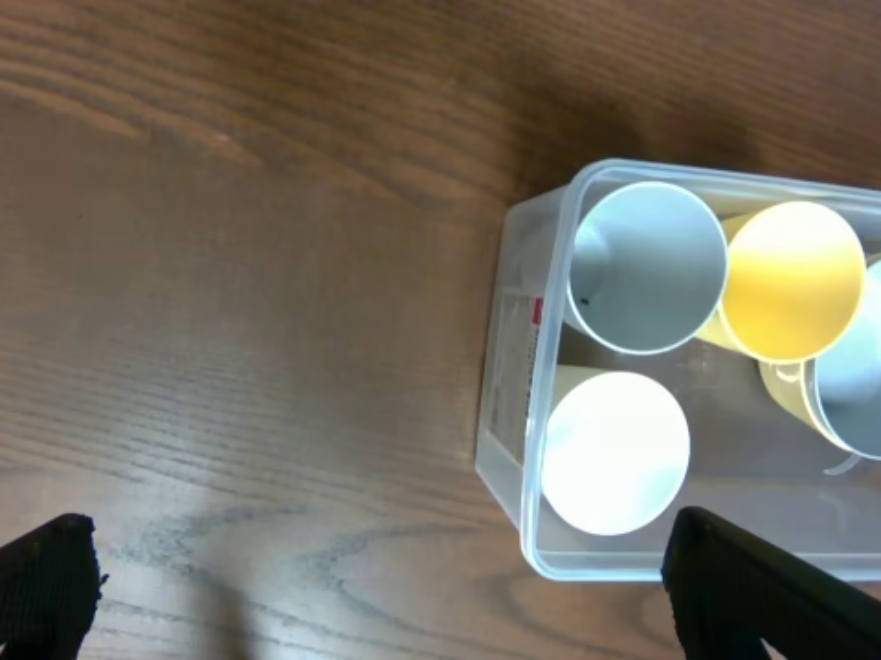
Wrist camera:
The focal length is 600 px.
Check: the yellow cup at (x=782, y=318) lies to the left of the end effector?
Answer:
No.
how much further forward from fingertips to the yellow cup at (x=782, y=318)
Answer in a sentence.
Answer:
The approach-axis offset between the TCP and the yellow cup at (x=782, y=318) is 8.0 inches.
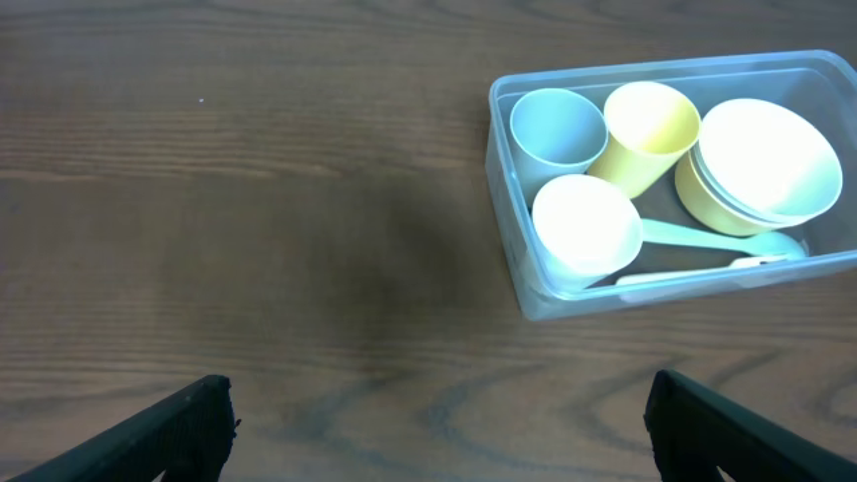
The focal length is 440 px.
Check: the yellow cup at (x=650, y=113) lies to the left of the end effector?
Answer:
No.
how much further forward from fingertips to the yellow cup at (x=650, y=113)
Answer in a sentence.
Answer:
The approach-axis offset between the TCP and the yellow cup at (x=650, y=113) is 12.0 inches.
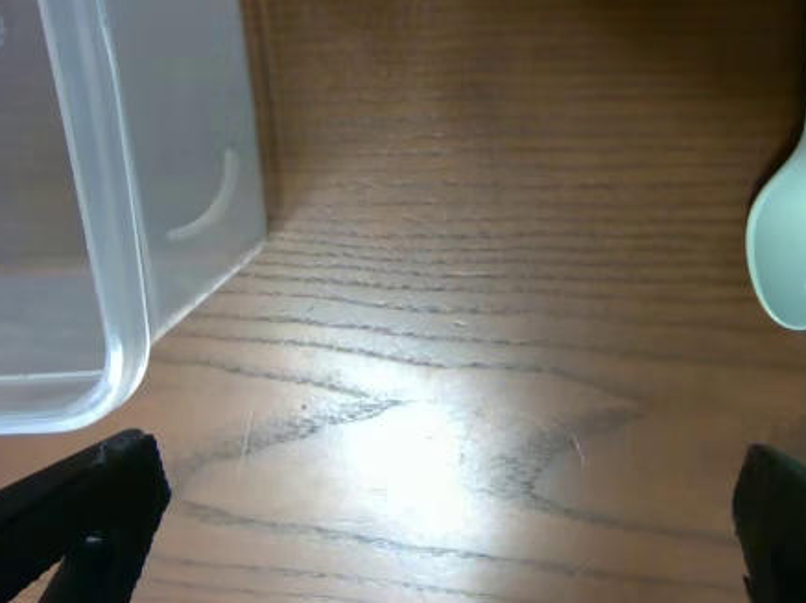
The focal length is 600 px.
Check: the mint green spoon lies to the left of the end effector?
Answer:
No.
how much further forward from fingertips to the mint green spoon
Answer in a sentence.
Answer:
The approach-axis offset between the TCP and the mint green spoon is 3.8 inches.
